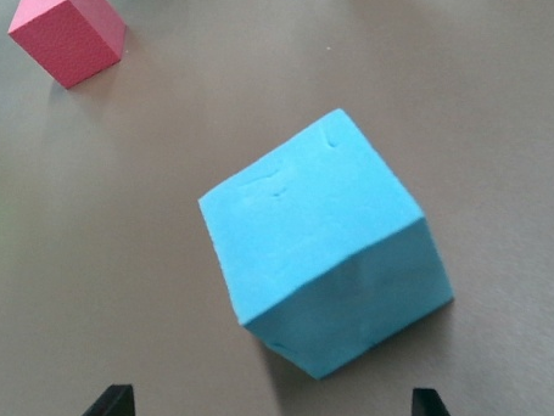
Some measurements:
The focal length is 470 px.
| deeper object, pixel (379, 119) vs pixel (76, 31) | pixel (76, 31) |
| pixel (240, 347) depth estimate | 203 millimetres |
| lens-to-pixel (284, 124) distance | 275 millimetres |
